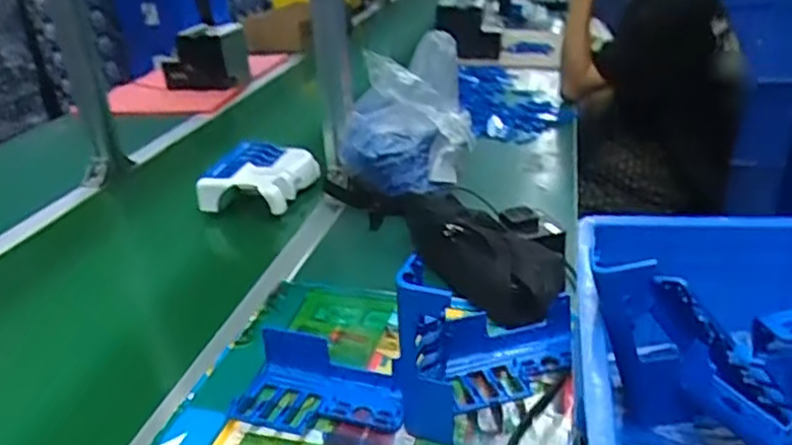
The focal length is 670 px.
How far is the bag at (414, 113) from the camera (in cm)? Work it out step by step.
Edges: (430, 30), (430, 191)
Actual span ≈ 24.0 cm
Apparent span = 191 − 30 = 161 px
Distance = focal length × actual span ÷ apparent span = 670 × 24.0 ÷ 161 = 99.9 cm
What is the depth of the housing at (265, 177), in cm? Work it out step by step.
Edges: (202, 175), (316, 181)
Actual span ≈ 18.1 cm
Apparent span = √((316 − 202)² + (181 − 175)²) = 114 px
Distance = focal length × actual span ÷ apparent span = 670 × 18.1 ÷ 114 = 106.4 cm
